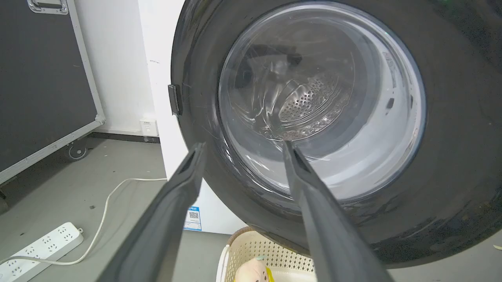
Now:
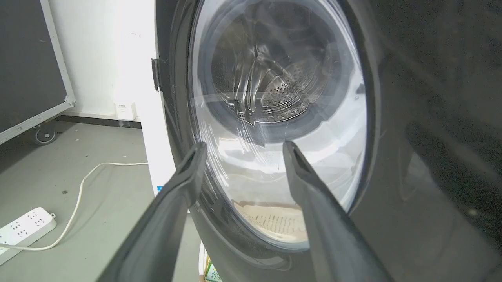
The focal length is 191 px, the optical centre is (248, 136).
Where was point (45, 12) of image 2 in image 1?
[77, 39]
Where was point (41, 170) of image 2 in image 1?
[72, 185]
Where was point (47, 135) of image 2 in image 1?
[79, 152]
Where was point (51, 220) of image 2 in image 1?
[78, 235]
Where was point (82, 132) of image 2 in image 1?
[110, 148]
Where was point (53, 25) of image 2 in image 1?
[85, 51]
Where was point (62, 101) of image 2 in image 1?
[93, 119]
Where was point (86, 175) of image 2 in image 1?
[113, 190]
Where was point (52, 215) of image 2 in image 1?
[80, 230]
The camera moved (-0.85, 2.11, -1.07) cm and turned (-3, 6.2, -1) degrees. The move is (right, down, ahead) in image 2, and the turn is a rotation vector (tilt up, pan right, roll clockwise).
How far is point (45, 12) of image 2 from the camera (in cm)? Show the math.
Same point in image 1: (77, 39)
Lens distortion: too large to triangulate
Depth ≈ 71.9 cm
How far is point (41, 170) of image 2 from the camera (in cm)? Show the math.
Same point in image 1: (72, 185)
Lens distortion: too large to triangulate
Depth ≈ 74.1 cm
